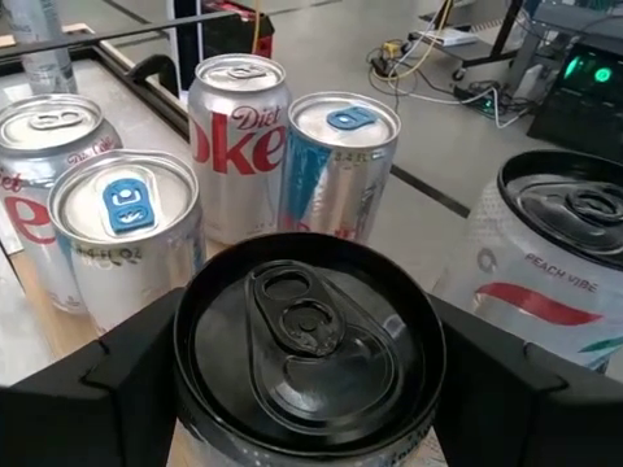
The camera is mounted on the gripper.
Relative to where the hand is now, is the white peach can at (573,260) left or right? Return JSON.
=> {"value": "right"}
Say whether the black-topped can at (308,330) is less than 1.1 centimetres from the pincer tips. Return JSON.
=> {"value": false}
